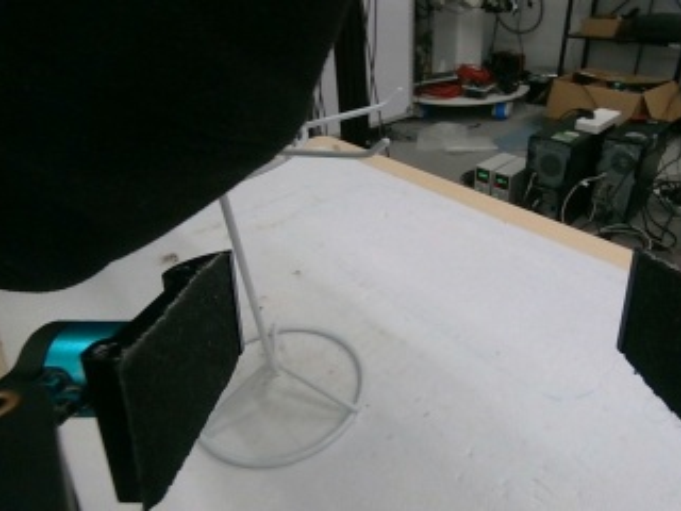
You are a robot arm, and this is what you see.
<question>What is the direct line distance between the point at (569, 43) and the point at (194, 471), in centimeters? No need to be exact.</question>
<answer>355cm</answer>
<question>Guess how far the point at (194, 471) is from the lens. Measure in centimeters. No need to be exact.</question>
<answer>32cm</answer>
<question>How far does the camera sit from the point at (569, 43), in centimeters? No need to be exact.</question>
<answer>302cm</answer>
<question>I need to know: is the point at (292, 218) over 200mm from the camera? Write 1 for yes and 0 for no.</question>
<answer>1</answer>
